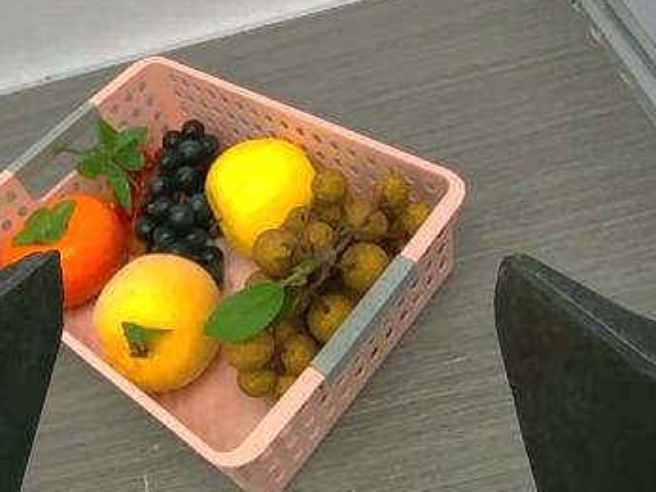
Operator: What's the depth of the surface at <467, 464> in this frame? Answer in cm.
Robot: 41.5 cm
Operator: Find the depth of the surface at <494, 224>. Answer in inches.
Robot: 20.1 in
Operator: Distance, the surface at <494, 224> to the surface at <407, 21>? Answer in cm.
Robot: 24.9 cm
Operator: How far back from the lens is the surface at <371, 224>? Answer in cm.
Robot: 41.9 cm
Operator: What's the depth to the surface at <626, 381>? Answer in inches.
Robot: 3.8 in
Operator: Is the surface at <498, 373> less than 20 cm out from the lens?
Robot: no
